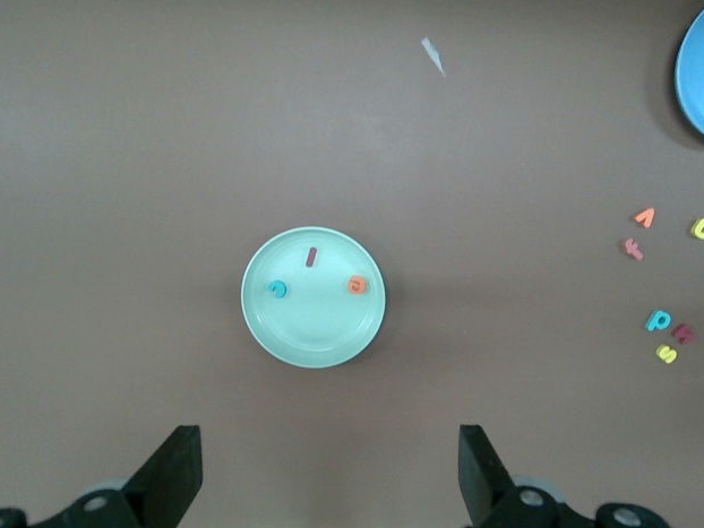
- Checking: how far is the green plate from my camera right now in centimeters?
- 62.5 cm
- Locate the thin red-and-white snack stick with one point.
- no thin red-and-white snack stick visible
